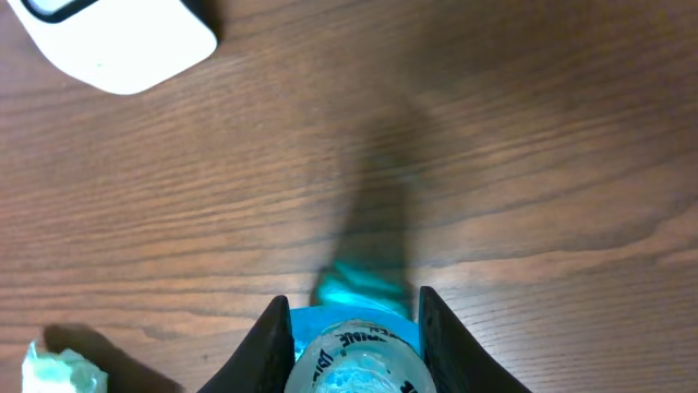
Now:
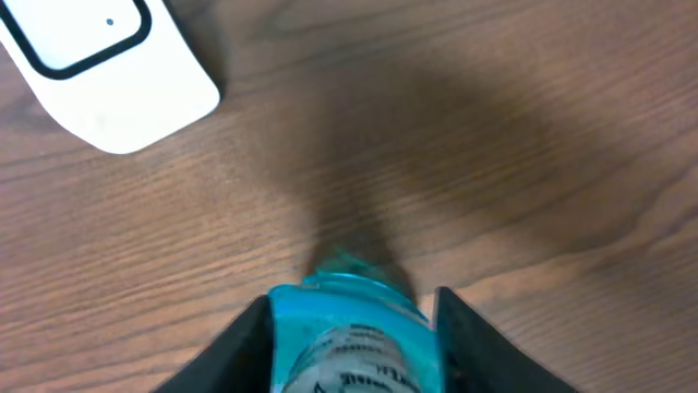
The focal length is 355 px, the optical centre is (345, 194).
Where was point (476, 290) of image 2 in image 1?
[452, 272]
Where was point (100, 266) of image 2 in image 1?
[115, 197]
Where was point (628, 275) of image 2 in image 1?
[624, 284]
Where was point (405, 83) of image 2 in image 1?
[416, 36]
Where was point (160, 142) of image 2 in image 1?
[164, 83]
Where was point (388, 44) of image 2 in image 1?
out of view
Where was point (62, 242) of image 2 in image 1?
[84, 172]
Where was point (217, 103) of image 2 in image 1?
[215, 46]
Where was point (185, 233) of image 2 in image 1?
[185, 176]
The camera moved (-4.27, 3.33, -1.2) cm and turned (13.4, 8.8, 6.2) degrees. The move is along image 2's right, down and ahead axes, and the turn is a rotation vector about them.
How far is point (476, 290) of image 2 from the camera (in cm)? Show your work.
Same point in image 1: (452, 272)
Lens distortion: small
Without the rotation = (452, 272) rotated by (-13.4, -8.8, -6.2) degrees = (413, 351)
Disparity in x = 413 - 476 = -63 px
Pixels from centre = 413 - 345 = 68 px
Depth = (focal length * move right - pixels from centre * move ahead) / disparity = (355 * (-4.27) - 68 * (-1.2)) / (-63) = (-1515.85 - (-81.6)) / (-63) = -1434.25 / (-63) = 22.8 cm
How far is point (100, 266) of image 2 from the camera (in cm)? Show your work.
Same point in image 1: (115, 197)
Lens distortion: small
Without the rotation = (115, 197) rotated by (-13.4, -8.8, -6.2) degrees = (23, 321)
Disparity in x = 23 - 100 = -77 px
Pixels from centre = 23 - 345 = -322 px
Depth = (focal length * move right - pixels from centre * move ahead) / disparity = (355 * (-4.27) - (-322) * (-1.2)) / (-77) = (-1515.85 - 386.4) / (-77) = -1902.25 / (-77) = 24.7 cm
